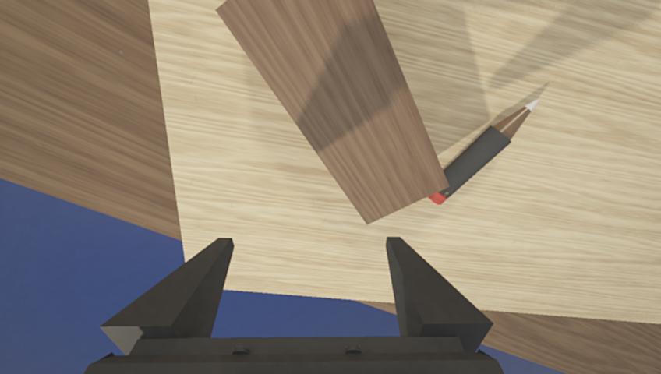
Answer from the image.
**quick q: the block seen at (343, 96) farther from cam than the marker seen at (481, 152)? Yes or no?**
No.

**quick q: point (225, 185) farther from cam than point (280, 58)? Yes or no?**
Yes.

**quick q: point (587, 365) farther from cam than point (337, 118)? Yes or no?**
Yes.

